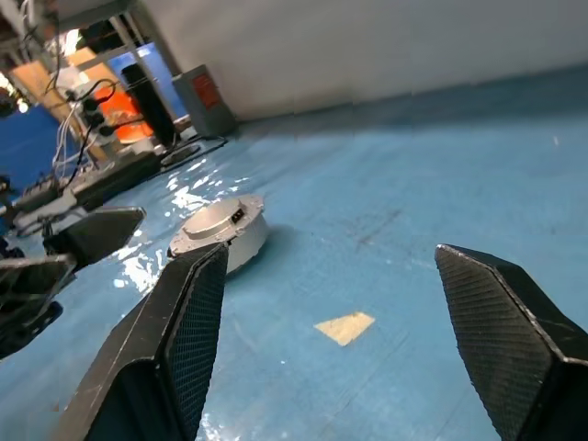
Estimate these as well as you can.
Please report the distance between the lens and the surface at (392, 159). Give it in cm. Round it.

38

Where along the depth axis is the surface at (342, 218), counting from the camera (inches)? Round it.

12

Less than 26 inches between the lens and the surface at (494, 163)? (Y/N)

Y.

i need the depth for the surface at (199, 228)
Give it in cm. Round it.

30

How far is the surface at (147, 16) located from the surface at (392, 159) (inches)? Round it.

36

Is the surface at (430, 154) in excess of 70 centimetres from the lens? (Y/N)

N.

